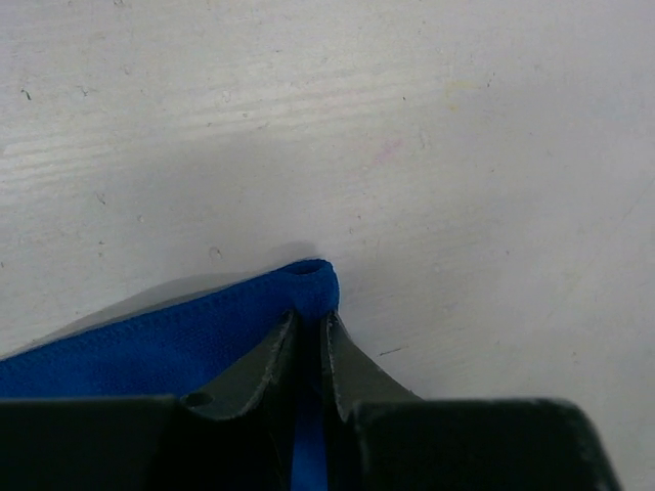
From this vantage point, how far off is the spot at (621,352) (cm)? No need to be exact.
20 cm

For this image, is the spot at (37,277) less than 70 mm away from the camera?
No

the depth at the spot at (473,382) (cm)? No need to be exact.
18 cm

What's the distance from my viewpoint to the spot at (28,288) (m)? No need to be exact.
0.13 m

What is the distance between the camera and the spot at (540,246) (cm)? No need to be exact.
18 cm

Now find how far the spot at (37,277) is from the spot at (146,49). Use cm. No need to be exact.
8 cm

